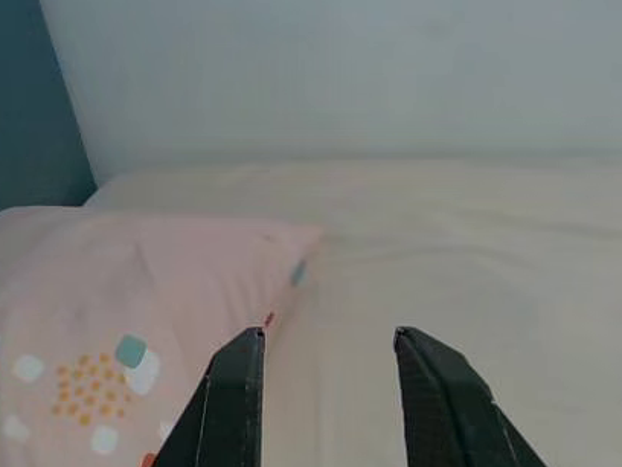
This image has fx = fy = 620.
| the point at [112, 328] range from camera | 0.464 metres |
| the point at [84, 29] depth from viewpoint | 0.881 metres |
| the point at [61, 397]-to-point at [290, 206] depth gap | 0.429 metres |
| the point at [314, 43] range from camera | 0.873 metres |
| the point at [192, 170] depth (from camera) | 0.954 metres |
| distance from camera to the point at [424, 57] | 0.874 metres |
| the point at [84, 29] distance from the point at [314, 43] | 0.327 metres |
